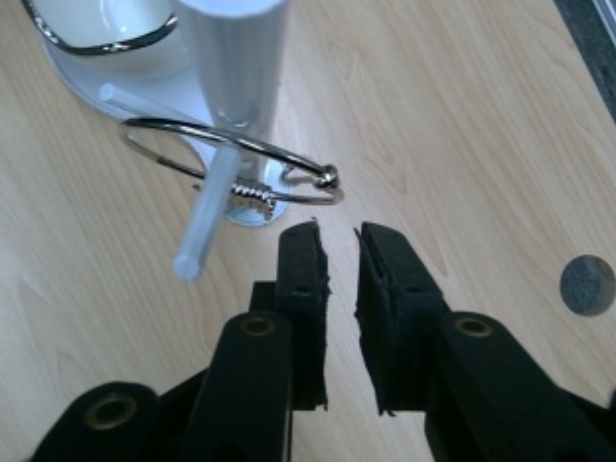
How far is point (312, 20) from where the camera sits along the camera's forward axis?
1.078ft

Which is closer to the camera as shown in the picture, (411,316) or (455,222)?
(411,316)

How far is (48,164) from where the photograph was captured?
0.992 feet

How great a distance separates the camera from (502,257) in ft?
1.115

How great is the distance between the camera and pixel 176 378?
1.003 ft

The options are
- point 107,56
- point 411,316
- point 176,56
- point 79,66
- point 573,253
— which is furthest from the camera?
point 573,253

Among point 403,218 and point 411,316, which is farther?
point 403,218

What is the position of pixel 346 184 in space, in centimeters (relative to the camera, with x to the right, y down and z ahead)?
(2.9, -3.5, 32.7)

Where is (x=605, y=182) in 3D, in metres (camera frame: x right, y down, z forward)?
(0.244, -0.040, 0.354)

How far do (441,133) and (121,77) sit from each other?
0.797 feet

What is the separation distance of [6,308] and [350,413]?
257 millimetres

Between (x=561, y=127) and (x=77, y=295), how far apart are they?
395 mm

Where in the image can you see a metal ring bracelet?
[259, 145]

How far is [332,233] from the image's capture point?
324 millimetres

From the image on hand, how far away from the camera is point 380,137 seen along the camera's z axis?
33.1cm

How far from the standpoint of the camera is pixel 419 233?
33.2 cm

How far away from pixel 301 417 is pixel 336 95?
24.3 cm

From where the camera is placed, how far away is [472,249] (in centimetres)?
33.7
